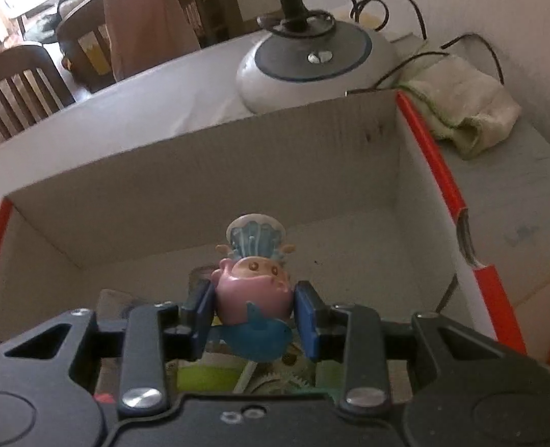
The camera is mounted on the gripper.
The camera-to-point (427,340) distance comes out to 78 millimeters.
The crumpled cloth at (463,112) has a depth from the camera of 299 millimeters.
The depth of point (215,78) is 419 millimeters.
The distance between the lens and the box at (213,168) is 228 millimeters.
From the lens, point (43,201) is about 226 millimeters away.
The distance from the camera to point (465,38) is 388 millimeters.
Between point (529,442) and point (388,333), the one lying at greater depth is point (388,333).
